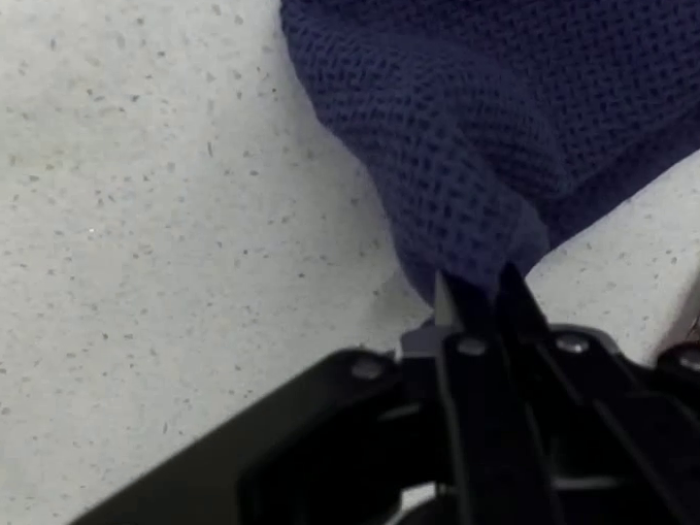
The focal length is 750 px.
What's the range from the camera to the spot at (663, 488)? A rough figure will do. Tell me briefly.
The spot at (663, 488) lies at roughly 9 cm from the camera.
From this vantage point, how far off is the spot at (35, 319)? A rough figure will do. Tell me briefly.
The distance between the lens and the spot at (35, 319) is 27 cm.
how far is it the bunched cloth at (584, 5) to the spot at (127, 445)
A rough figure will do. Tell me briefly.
From the bunched cloth at (584, 5) to the spot at (127, 445) it is 24 cm.
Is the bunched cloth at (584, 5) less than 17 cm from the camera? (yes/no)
no
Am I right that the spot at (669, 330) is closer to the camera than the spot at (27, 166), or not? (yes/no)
no
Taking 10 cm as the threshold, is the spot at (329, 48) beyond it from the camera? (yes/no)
yes
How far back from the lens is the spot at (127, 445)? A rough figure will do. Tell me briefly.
The distance between the lens and the spot at (127, 445) is 31 cm.
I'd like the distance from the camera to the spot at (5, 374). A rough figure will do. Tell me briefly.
The depth of the spot at (5, 374) is 28 cm.
